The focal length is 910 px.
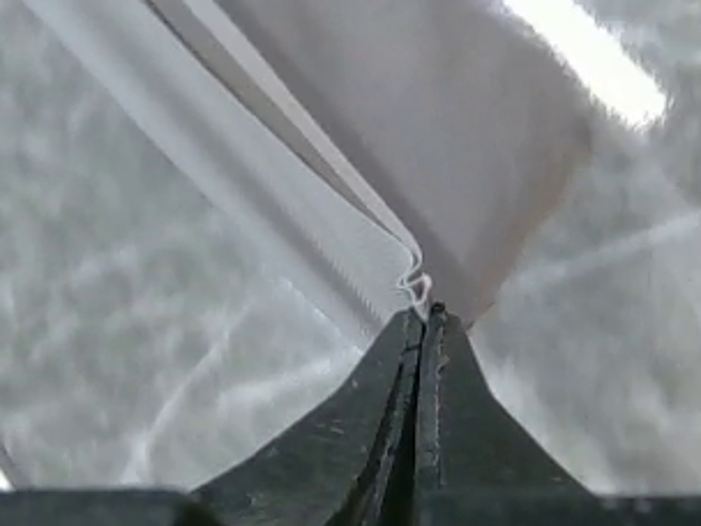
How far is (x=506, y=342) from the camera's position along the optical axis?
14.68 inches

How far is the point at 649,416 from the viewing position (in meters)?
0.35

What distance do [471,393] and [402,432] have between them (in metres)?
0.01

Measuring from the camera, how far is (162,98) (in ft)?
0.56

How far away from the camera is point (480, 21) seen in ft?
1.24

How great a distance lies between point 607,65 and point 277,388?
0.655 feet

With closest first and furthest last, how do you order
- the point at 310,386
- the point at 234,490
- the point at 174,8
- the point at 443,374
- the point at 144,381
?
the point at 234,490
the point at 443,374
the point at 174,8
the point at 310,386
the point at 144,381

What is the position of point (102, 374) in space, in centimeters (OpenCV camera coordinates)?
(-11.5, 5.2, 44.5)

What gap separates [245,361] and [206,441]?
42mm

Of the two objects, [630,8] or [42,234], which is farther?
[42,234]

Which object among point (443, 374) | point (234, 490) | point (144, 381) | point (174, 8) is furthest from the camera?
point (144, 381)

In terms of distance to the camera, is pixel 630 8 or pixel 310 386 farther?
pixel 310 386

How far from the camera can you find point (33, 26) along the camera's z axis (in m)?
0.47

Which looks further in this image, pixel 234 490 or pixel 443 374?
pixel 443 374

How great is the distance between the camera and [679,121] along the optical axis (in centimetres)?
34.8

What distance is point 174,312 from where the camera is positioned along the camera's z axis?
0.43 m

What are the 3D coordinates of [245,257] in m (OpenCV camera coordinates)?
(-0.046, -0.003, 0.418)

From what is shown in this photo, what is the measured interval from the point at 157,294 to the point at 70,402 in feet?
0.23

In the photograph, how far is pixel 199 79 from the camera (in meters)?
0.17

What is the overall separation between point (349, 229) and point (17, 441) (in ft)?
1.14

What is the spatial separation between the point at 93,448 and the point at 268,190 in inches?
12.34

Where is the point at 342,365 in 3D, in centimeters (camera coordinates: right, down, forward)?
(-0.3, 4.4, 40.0)

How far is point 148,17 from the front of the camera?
16.5 centimetres
